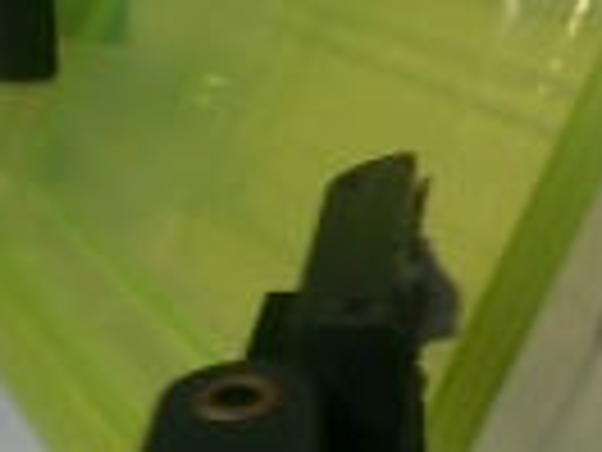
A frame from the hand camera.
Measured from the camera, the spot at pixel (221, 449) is 6.6 centimeters away.
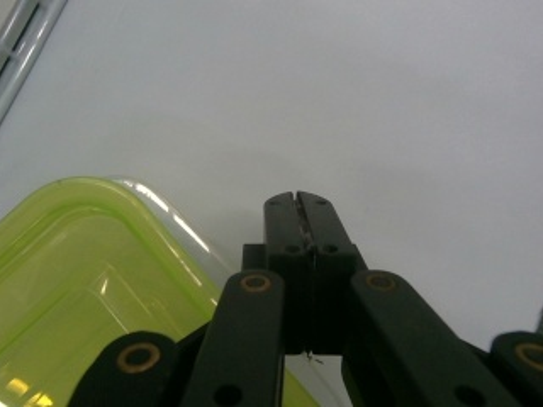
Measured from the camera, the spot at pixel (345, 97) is 15.0 centimeters away.
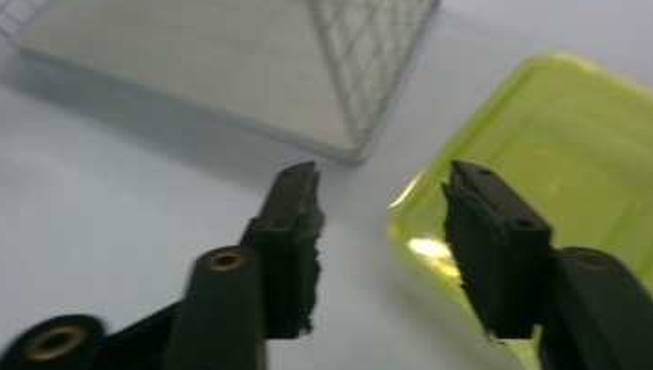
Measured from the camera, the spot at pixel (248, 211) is 28.2 centimeters away.
